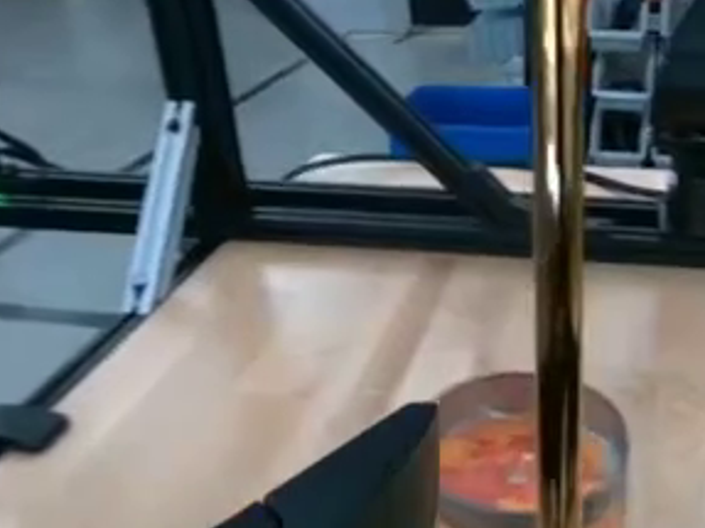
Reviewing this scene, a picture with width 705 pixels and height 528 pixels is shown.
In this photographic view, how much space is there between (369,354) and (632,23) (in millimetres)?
1836

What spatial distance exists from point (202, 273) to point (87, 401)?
0.486 feet

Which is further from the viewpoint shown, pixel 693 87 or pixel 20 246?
pixel 20 246

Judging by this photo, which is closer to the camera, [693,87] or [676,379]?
[676,379]

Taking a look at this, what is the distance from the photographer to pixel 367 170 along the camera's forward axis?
2.365 ft

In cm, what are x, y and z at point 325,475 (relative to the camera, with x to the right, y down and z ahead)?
(-0.2, 2.1, 8.2)

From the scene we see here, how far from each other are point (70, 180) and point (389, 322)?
0.35 m

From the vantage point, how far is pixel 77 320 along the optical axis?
241.3 centimetres

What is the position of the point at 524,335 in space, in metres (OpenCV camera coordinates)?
(0.106, 0.044, 0.479)

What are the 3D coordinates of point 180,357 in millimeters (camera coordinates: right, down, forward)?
(-99, 56, 506)

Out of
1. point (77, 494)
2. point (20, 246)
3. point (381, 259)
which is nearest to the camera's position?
point (77, 494)

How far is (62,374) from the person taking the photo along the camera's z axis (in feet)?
1.64

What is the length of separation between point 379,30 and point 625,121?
96.50 inches

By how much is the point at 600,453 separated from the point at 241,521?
0.22 meters

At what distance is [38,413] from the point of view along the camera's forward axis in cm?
45.9

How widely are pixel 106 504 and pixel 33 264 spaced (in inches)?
100.61

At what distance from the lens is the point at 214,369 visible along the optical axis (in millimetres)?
487

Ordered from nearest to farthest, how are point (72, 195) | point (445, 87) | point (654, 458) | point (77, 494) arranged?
point (654, 458) → point (77, 494) → point (72, 195) → point (445, 87)

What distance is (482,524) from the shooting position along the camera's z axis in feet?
0.80

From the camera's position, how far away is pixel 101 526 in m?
0.38

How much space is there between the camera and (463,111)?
2.40 m

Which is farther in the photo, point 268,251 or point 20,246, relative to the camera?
point 20,246

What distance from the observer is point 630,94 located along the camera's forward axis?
6.678 feet
